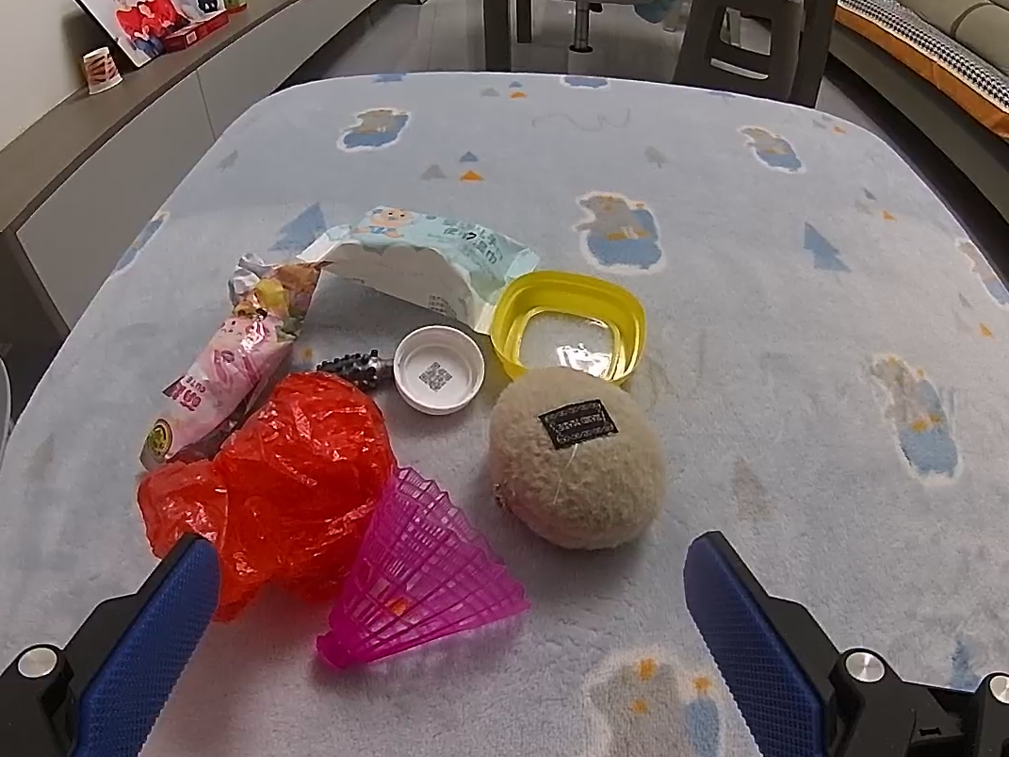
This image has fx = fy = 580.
**Question:** Give the depth of the red plastic bag at (289,491) relative to the camera. [inches]
**Answer:** 7

**Question:** Determine whether the beige fuzzy ball at (577,457) is wider than 6 inches. (Y/N)
**Answer:** N.

**Question:** Measure how far the red plastic bag at (289,491) and the beige fuzzy ball at (577,457) are from each other. [inches]
**Answer:** 4

